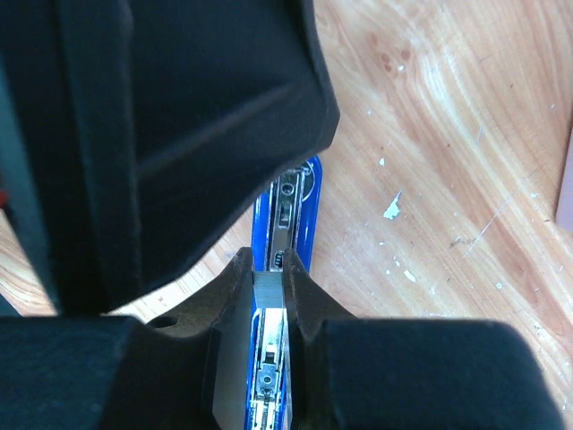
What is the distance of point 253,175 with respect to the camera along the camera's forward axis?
0.267 ft

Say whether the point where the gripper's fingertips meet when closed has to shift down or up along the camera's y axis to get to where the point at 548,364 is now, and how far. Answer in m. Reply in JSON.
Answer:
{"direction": "down", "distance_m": 0.075}

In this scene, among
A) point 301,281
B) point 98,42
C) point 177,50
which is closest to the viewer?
point 98,42

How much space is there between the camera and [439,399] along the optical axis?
2.9 centimetres

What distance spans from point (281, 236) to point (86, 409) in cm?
15.1

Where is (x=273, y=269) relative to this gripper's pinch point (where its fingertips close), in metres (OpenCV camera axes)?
(0.001, 0.010, 0.032)

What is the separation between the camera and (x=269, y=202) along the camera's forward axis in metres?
0.186

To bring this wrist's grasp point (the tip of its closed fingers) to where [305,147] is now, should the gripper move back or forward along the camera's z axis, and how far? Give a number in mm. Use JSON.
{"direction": "back", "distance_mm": 53}

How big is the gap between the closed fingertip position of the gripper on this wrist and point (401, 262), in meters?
0.097

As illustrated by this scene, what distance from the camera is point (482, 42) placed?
7.27 inches

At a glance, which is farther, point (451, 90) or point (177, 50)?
point (451, 90)

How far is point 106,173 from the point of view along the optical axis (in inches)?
1.43

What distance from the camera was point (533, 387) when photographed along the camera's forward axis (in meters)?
0.030

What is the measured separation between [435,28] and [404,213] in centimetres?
10.1

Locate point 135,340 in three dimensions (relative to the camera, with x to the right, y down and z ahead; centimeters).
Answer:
(-1.5, 1.3, 3.5)

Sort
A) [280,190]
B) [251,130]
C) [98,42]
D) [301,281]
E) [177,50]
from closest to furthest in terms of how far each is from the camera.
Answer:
[98,42] → [177,50] → [251,130] → [301,281] → [280,190]

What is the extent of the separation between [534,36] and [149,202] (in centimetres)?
22.0

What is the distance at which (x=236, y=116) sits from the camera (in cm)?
6.1

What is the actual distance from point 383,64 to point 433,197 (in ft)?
0.260

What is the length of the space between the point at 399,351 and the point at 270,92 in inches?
2.16

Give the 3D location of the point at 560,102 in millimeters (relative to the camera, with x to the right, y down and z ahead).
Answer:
(152, -60, 189)

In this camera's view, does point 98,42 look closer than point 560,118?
Yes

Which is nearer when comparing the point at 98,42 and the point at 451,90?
the point at 98,42

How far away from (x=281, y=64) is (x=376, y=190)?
14.2cm

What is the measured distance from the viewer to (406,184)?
199mm

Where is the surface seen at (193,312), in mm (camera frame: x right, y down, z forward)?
(-21, 23, 81)

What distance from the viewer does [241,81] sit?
0.063 meters
